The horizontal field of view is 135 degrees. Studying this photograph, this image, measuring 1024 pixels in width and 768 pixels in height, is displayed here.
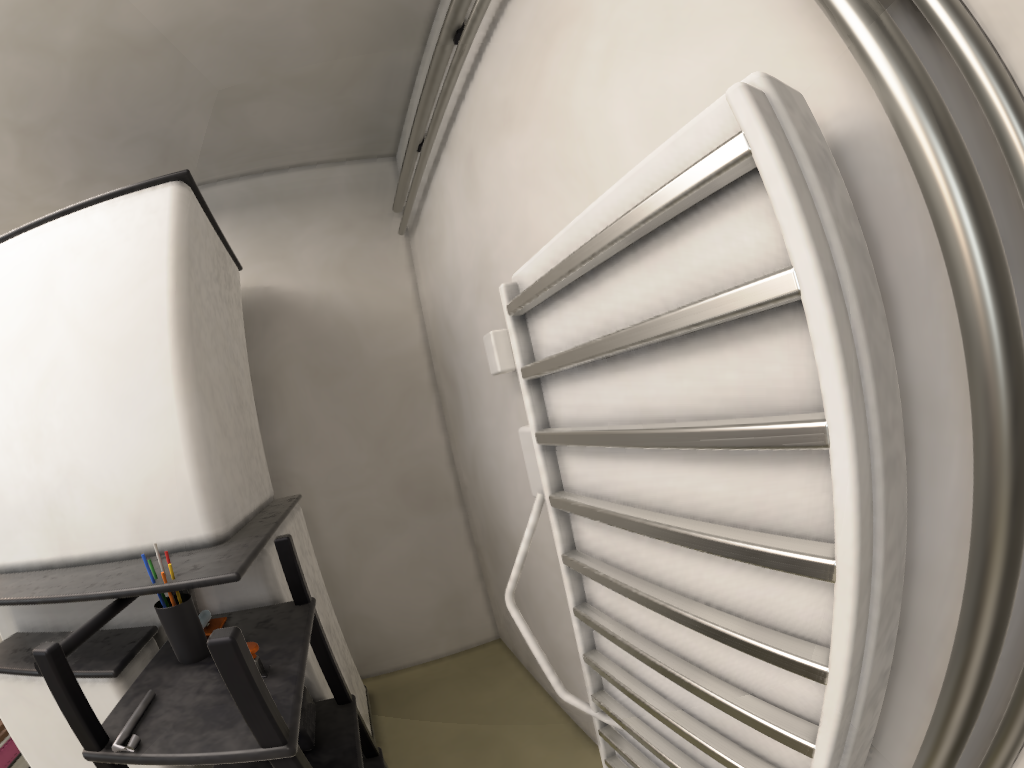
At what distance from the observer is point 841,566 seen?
9.40 inches

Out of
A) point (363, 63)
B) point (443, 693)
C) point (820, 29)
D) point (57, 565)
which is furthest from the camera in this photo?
point (443, 693)

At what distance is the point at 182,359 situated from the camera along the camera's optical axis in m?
0.89

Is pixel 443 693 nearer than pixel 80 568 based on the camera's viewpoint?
No

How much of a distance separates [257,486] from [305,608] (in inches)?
26.16

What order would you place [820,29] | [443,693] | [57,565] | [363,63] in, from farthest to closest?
1. [443,693]
2. [363,63]
3. [57,565]
4. [820,29]

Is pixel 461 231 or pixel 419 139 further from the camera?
pixel 419 139

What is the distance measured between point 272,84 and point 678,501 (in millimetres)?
1975

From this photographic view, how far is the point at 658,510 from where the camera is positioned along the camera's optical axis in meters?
0.49

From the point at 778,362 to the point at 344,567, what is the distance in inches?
80.21

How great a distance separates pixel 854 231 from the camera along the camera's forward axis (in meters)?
0.26

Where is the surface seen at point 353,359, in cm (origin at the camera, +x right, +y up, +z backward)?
(-75.3, 11.6, -196.8)

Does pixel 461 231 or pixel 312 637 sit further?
pixel 461 231

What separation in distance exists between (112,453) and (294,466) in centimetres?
105.3

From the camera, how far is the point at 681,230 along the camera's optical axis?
37.8cm

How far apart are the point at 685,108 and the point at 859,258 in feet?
1.12

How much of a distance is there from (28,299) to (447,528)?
6.548 ft

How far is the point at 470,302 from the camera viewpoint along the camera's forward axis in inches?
55.22

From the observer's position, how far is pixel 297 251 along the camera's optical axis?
1.91 meters

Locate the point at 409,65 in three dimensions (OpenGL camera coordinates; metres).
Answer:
(-0.431, 1.341, -1.451)

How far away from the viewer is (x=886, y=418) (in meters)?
0.24

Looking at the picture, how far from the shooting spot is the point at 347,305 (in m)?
1.98

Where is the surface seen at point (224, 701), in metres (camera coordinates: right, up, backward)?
(-0.471, -0.521, -0.465)
